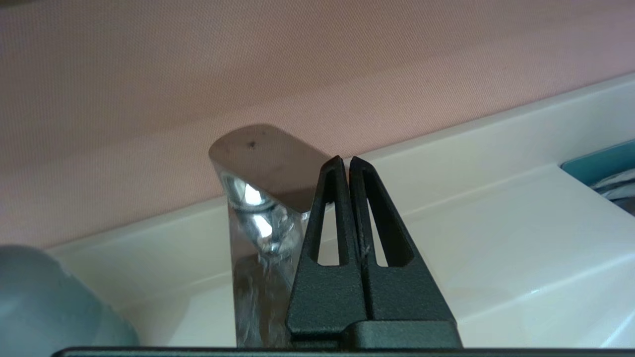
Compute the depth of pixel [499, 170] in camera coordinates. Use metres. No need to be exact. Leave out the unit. 0.33
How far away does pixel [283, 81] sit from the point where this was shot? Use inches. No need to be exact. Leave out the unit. 10
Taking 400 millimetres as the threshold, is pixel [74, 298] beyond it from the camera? no
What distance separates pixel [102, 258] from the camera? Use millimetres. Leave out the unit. 280
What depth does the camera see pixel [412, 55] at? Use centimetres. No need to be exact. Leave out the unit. 26
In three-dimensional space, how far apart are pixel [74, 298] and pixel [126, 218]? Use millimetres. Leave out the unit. 91
